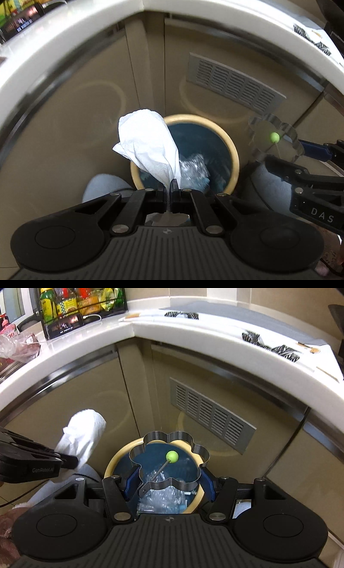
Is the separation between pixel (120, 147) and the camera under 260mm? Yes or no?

Yes.

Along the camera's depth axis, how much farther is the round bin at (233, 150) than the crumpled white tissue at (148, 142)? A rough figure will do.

Roughly 242mm.

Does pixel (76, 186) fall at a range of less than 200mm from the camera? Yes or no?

No.

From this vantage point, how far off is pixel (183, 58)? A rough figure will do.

Roughly 328mm.

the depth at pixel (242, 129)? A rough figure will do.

421mm, roughly.

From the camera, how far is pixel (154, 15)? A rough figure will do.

I'd say 258mm.

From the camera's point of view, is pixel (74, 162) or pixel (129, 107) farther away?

Pixel (129, 107) is the more distant one.

